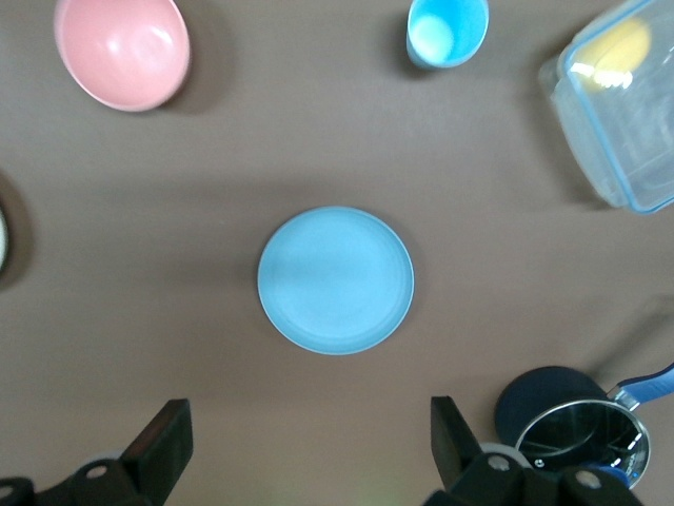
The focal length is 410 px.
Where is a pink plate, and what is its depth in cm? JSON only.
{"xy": [122, 47], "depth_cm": 46.3}
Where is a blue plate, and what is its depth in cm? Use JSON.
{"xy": [335, 274], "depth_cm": 54.3}
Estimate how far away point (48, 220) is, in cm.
53.2
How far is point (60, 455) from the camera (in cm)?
63.1
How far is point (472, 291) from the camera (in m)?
0.554
